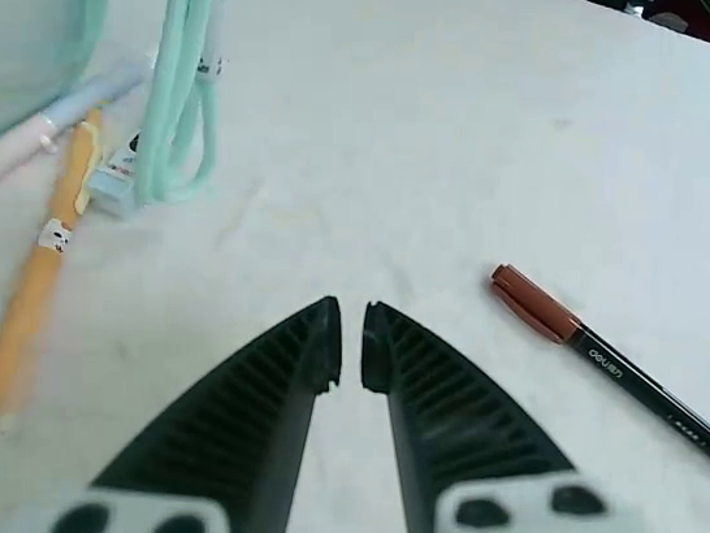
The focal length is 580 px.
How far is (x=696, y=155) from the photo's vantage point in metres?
0.33

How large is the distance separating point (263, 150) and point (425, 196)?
0.269ft

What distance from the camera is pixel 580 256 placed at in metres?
0.28

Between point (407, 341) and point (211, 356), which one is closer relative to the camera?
point (407, 341)

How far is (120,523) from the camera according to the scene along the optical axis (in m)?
0.08

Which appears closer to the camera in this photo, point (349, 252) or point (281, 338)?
point (281, 338)

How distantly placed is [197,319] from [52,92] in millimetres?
138

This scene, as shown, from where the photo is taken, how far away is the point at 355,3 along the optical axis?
1.157 feet

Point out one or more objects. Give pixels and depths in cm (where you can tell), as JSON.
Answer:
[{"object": "small blue-and-white stick", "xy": [116, 173], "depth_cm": 25.4}, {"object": "green strap", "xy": [186, 82]}, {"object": "yellow pen", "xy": [25, 295], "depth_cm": 22.5}]

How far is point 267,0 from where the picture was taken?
13.47 inches

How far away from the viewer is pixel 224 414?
3.97 inches

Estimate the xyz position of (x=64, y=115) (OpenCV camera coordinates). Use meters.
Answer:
(-0.130, -0.068, 0.269)

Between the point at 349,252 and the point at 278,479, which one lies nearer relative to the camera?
the point at 278,479

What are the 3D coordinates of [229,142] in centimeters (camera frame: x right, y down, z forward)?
(-6.0, -6.0, 28.4)

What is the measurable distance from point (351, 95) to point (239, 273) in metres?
0.12

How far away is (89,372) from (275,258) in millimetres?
82

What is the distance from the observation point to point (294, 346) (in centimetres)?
12.2

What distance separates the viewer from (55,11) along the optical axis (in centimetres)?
31.3
